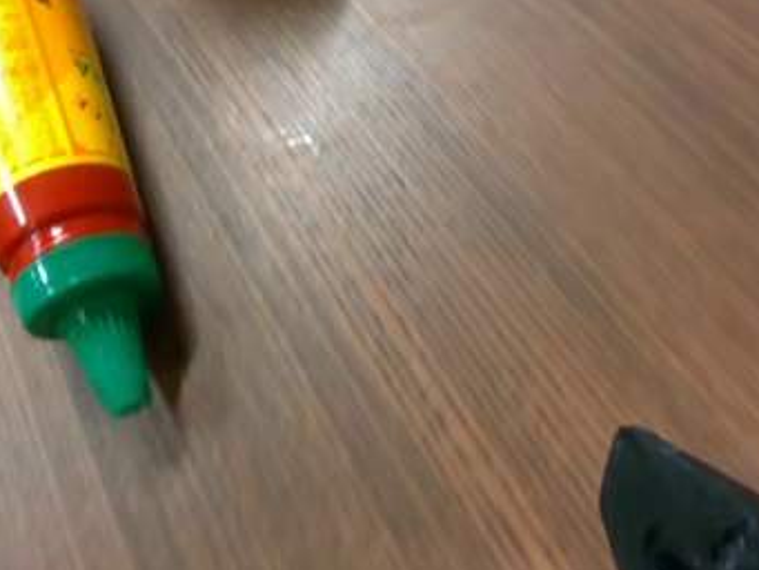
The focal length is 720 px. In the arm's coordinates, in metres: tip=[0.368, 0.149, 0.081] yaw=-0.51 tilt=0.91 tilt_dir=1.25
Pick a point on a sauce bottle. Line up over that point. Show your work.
Sauce bottle: at (1, 54)
Spot straight below the gripper: (363, 507)
Error right in the picture ≈ -0.093 m
Error up in the picture ≈ 0.119 m
Picture right, in the arm's axes = (cos(yaw), sin(yaw)) = (cos(-0.51), sin(-0.51)) = (0.873, -0.488)
Picture up, in the arm's axes = (-sin(yaw), cos(yaw)) = (0.488, 0.873)
Move = error right × picture right + error up × picture up = -0.093 × (0.873, -0.488) + 0.119 × (0.488, 0.873) = (-0.023, 0.149) m
Target = tip + move = (0.368, 0.149) + (-0.023, 0.149) = (0.345, 0.298) m
Distance to move = √((-0.023)² + 0.149²) = 0.151 m
Lined up before moving (within 0.02 m)? 0.151 ≥ 0.02, so no
